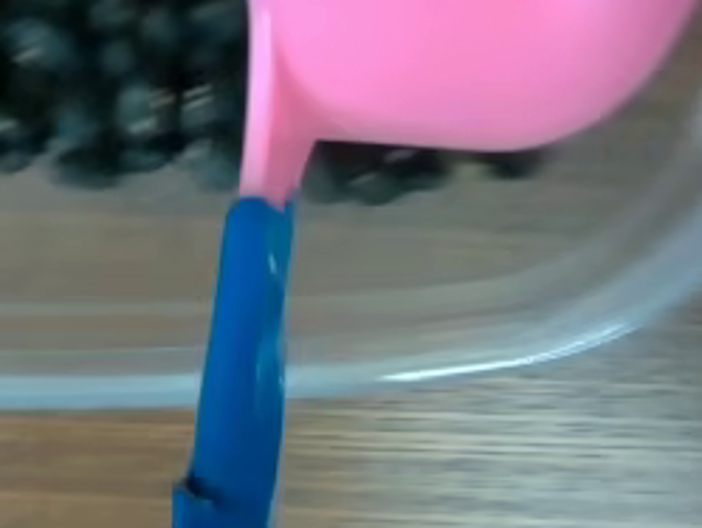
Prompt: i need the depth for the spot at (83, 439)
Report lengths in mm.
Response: 197

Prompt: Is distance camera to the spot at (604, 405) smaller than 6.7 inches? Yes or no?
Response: No

